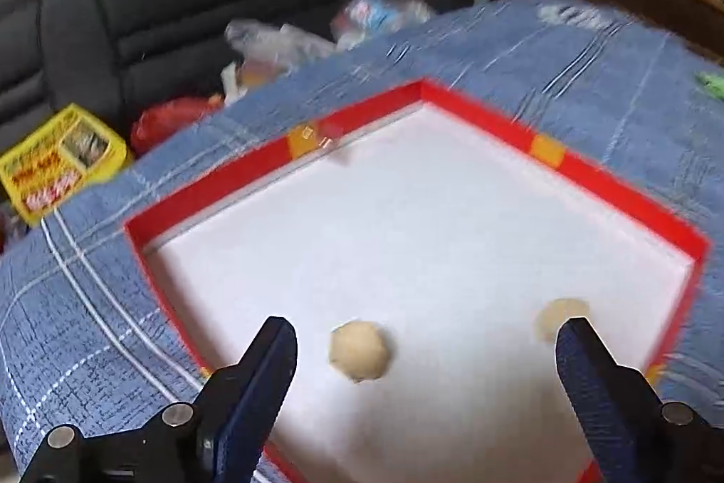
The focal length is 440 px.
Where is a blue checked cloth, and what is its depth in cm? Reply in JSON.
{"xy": [86, 350], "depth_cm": 17.6}
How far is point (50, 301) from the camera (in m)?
0.187
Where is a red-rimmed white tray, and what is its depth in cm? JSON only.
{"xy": [446, 218], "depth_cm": 27.8}
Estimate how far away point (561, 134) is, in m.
0.366
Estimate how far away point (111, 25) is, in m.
0.778
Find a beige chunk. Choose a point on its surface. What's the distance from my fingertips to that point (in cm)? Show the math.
Where the fingertips would meet: pixel (418, 326), depth ≈ 13.1 cm
Beige chunk: pixel (359, 350), depth ≈ 18.5 cm
Forward = object depth - fingertip depth = 18.5 - 13.1 = 5.4 cm
Right of the fingertips ≈ -2.6 cm
Down from the fingertips ≈ 2.6 cm
Total distance = √(forward² + right² + down²) = √(5.4² + (-2.6)² + 2.6²) = 6.5 cm
